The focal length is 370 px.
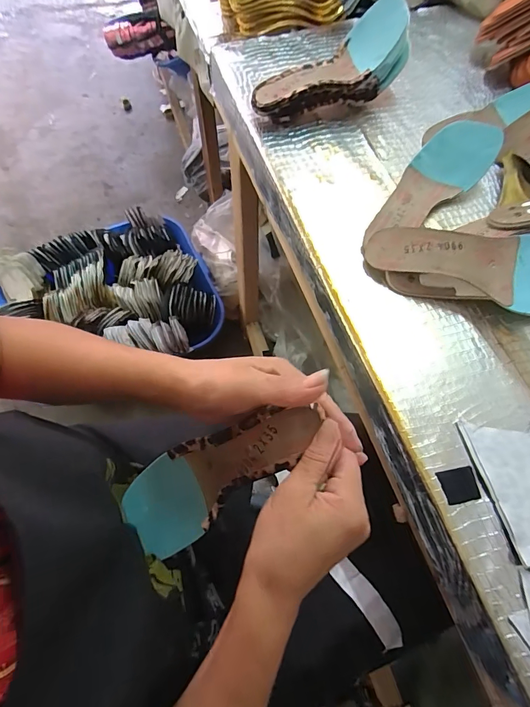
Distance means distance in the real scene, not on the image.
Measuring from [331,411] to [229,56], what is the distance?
0.61 m

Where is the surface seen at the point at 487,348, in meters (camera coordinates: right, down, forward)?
(0.229, -0.005, 0.386)

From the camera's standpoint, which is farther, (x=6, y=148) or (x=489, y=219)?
(x=6, y=148)

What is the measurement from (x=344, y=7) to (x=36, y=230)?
1.23m

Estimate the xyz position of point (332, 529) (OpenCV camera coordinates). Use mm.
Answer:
(43, 114, 242)

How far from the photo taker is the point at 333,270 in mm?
423

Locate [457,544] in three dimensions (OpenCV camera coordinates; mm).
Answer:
(160, 158, 311)

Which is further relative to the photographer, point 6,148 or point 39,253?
point 6,148

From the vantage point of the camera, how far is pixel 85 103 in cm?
165.5

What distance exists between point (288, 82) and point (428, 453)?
1.625ft

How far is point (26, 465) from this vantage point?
24.2 cm

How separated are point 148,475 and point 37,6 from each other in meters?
2.79

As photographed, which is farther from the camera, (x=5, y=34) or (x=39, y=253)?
(x=5, y=34)

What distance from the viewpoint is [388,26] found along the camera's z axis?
0.48 meters

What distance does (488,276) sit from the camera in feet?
1.25

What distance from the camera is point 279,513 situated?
0.26 metres

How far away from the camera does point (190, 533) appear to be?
0.35 metres

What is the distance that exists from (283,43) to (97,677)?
821mm

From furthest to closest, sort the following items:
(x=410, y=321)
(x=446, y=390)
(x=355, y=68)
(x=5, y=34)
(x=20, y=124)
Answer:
(x=5, y=34)
(x=20, y=124)
(x=355, y=68)
(x=410, y=321)
(x=446, y=390)

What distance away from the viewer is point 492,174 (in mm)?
495

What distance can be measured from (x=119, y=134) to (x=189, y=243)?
2.903 ft

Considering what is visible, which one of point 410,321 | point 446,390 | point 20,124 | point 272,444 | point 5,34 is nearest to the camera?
point 272,444

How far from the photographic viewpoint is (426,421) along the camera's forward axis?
0.35m
